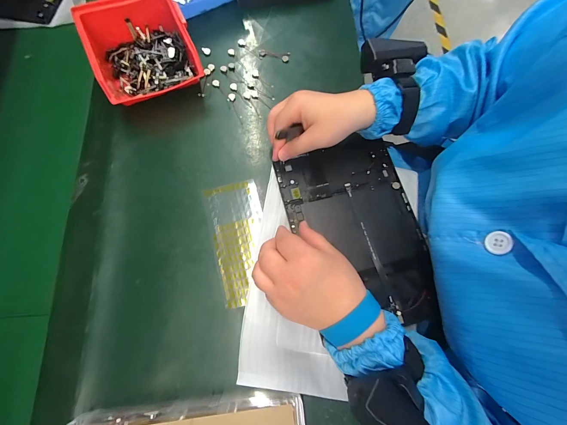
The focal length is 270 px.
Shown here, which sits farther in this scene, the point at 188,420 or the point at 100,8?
the point at 100,8

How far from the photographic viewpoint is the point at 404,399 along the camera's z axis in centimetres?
20.3

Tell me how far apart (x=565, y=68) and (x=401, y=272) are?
0.230 m

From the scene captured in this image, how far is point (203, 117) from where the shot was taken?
0.382 meters

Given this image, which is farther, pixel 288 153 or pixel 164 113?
pixel 164 113

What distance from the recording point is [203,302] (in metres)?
0.318

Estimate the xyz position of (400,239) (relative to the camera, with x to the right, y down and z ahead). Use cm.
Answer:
(14.6, 3.4, 34.0)

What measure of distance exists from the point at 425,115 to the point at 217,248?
29.2 cm

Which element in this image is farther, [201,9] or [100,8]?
[201,9]

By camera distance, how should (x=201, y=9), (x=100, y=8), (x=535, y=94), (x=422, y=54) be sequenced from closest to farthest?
(x=535, y=94) → (x=422, y=54) → (x=100, y=8) → (x=201, y=9)

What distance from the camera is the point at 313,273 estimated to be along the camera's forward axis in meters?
0.234

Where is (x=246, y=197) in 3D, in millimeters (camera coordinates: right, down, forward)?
(-48, -20, 350)

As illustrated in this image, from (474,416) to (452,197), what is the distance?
195 mm

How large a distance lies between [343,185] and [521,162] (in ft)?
0.578

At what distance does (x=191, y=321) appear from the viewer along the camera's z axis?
0.310 metres

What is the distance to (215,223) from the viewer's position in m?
0.338

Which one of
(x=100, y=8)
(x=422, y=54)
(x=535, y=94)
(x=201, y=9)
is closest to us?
(x=535, y=94)

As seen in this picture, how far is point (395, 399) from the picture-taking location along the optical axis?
0.200m

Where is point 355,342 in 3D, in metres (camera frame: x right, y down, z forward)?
(0.062, 0.112, 0.235)

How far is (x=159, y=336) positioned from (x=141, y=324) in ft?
0.081

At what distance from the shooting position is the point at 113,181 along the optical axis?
347 mm

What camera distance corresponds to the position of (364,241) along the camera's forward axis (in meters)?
0.336

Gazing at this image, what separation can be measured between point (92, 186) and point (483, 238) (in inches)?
17.02
